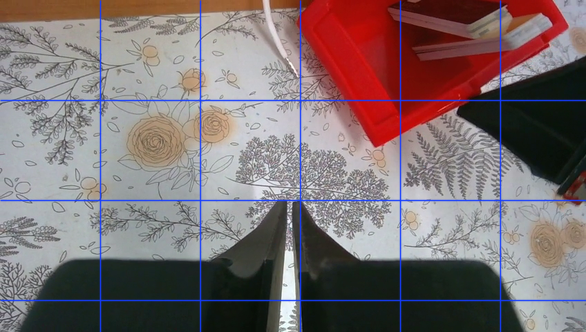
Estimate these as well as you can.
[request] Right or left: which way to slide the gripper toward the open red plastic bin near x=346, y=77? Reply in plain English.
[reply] Going by the photo, right.
